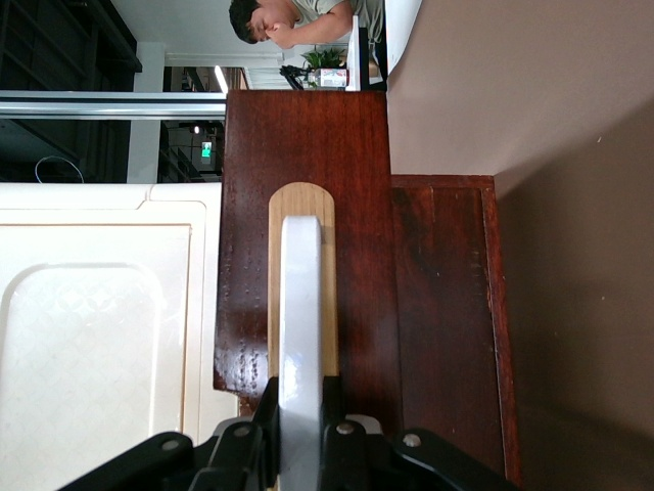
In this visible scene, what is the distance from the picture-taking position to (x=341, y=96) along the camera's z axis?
194 mm

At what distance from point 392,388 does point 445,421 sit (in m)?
0.154

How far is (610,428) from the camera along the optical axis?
196 mm

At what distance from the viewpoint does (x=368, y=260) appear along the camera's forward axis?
178 mm

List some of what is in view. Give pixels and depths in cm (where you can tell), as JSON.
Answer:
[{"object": "white bar handle", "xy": [301, 297], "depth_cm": 14.5}, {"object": "pale wood strip", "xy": [329, 308]}]

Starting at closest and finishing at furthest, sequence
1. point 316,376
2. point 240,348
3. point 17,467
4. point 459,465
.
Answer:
point 459,465, point 316,376, point 240,348, point 17,467

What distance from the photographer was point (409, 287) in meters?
0.308

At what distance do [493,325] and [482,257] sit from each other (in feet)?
0.176

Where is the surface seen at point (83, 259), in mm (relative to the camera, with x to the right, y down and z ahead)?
(-193, 6, 308)

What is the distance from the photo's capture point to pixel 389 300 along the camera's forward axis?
17.5 cm

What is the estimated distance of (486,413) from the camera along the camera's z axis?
0.970 feet

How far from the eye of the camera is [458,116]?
0.403 m

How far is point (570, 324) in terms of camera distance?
22.6 cm

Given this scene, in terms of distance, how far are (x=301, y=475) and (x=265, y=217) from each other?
106mm

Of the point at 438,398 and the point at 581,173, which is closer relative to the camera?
the point at 581,173

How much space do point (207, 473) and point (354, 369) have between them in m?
0.090

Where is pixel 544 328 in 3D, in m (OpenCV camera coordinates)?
(0.137, 0.050, 0.252)

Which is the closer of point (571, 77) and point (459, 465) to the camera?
point (459, 465)
